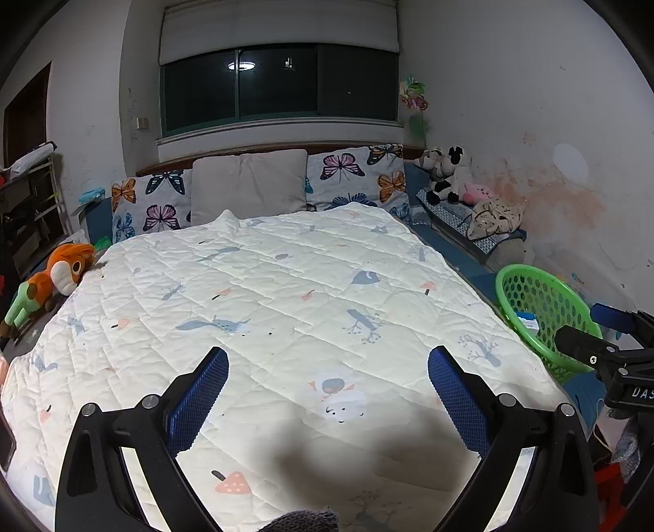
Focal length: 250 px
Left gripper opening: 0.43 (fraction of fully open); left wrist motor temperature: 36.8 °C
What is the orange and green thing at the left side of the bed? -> A stuffed toy
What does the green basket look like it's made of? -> It looks like it's made of plastic.
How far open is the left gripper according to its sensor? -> The left gripper reads 0.43 of fully open.
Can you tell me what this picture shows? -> A bedroom with a large bed under a white patterned quilt, pillows and soft toys around it, and black robot grippers reaching in from the bottom.
What's the z-distance of the grey pillow at (x=249, y=186) from the camera? No need to be exact. Write numbers in words. -> one hundred nine centimetres
